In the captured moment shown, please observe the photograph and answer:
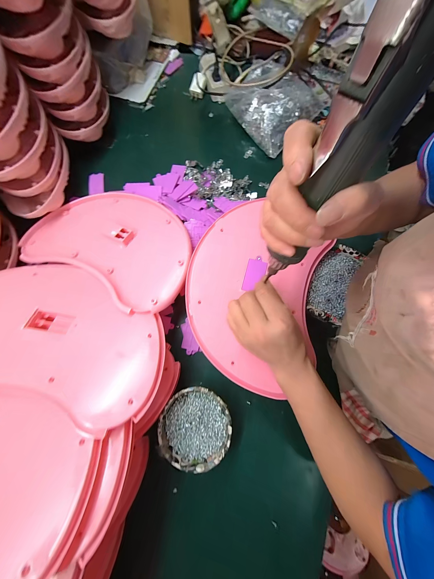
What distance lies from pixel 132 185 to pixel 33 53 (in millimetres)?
234

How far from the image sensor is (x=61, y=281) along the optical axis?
1.105 ft

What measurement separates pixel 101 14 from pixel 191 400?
814mm

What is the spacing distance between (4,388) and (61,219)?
33.3 centimetres

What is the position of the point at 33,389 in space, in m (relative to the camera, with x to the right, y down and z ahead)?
(-0.231, 0.126, 0.244)

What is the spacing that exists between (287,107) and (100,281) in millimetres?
564

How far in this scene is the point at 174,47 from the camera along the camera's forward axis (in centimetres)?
57.8

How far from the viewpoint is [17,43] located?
0.32 m

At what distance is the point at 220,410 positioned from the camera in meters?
0.33

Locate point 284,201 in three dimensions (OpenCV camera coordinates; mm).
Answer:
(53, -70, 153)

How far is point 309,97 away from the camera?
47.5cm

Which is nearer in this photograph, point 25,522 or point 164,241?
point 25,522

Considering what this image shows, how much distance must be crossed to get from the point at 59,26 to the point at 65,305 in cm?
49.7

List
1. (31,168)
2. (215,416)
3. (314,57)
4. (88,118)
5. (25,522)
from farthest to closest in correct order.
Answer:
(314,57) → (88,118) → (31,168) → (215,416) → (25,522)

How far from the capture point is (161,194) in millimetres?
446

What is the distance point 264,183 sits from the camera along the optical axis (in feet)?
1.53

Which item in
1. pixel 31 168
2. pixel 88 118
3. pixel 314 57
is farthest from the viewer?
pixel 314 57

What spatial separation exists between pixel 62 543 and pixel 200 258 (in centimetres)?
36.3

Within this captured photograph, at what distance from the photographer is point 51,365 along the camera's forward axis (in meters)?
0.26

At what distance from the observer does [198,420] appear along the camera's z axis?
325mm

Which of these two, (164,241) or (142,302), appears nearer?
(142,302)

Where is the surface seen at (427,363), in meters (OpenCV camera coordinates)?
(0.172, 0.061, 0.159)

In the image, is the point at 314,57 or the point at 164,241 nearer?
the point at 164,241
